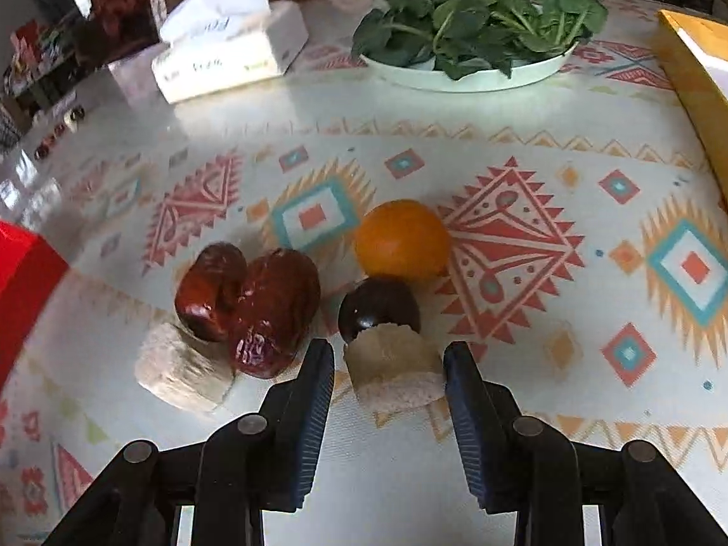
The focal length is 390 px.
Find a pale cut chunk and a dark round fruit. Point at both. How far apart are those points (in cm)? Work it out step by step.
Pale cut chunk: pixel (395, 364), depth ≈ 10.8 cm
Dark round fruit: pixel (379, 307), depth ≈ 12.6 cm
Difference across the image ≈ 1.5 cm
Depth difference = 12.6 - 10.8 = 1.8 cm
Total distance = √(difference across the image² + depth difference²) = √(1.5² + 1.8²) = 2.3 cm
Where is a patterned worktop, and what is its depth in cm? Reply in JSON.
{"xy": [418, 520], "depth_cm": 10.0}
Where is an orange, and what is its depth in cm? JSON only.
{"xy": [403, 239], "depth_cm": 13.6}
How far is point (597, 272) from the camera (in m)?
0.141
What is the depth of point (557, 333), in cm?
13.0
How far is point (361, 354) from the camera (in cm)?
11.2
